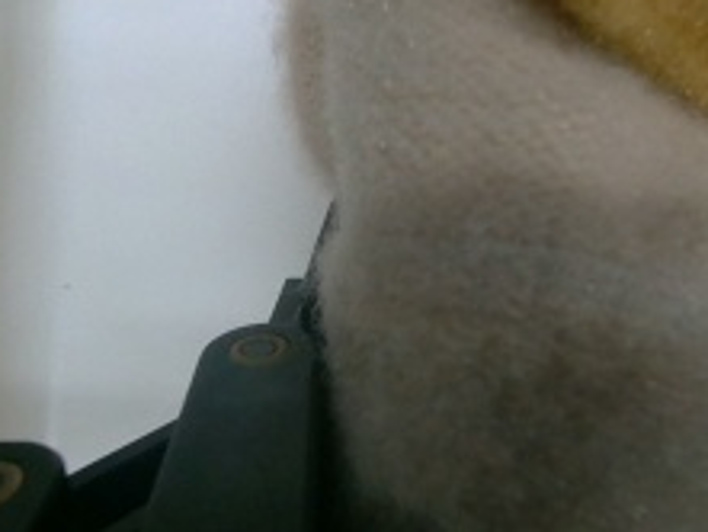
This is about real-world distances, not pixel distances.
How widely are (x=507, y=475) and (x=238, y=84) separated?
100mm

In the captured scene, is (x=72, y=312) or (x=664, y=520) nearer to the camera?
(x=664, y=520)

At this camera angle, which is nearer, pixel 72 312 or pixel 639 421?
pixel 639 421

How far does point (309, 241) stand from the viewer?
140 mm

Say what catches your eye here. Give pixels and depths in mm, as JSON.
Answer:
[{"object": "soft toy", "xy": [546, 350], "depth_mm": 62}]

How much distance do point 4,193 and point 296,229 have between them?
0.178ft

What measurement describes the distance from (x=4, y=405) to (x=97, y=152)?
5.1 cm

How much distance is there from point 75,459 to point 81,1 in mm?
88

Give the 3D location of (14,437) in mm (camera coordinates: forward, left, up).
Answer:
(142, 64, -33)

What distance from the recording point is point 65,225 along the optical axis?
0.140 m

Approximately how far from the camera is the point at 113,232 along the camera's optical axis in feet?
0.460

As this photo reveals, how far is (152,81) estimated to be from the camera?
13.9 centimetres

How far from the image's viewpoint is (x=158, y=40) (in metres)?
0.138

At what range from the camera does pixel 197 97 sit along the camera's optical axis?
0.139 metres

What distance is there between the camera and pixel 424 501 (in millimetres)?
65

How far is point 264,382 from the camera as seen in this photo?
0.076 m

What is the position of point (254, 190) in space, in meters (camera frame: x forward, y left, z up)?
(0.140, 0.019, 0.015)
